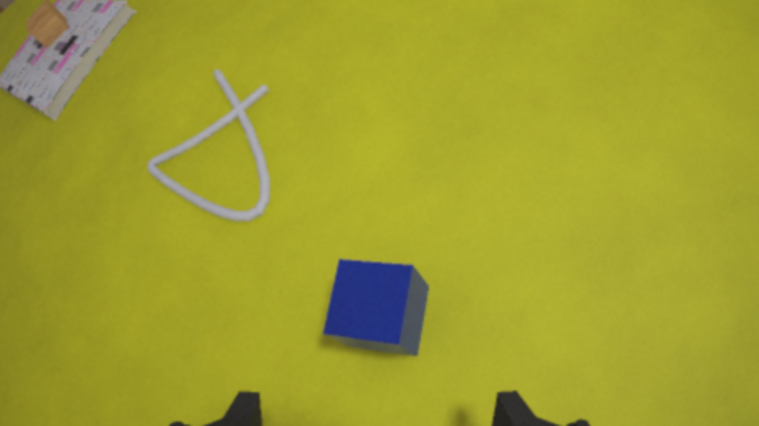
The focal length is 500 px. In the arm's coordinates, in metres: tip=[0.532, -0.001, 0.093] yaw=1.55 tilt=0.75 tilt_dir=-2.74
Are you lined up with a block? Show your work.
Block: pixel (377, 306)
Where the gripper would land if lowered vertically: (423, 420)
Offset right in the image: about -0.010 m
Offset up in the image: about 0.049 m
Image right, in the arm's axes = (cos(yaw), sin(yaw)) = (cos(1.55), sin(1.55)) = (0.021, 1.000)
Image up, in the arm's axes = (-sin(yaw), cos(yaw)) = (-1.000, 0.021)
Move = offset right * image right + offset up * image up = -0.010 * (0.021, 1.000) + 0.049 * (-1.000, 0.021) = (-0.049, -0.009) m
Target = tip + move = (0.532, -0.001) + (-0.049, -0.009) = (0.483, -0.010) m
Distance to move = sqrt((-0.049)^2 + (-0.009)^2) = 0.050 m
Lined up (within 0.02 m)? 0.050 >= 0.02, so no
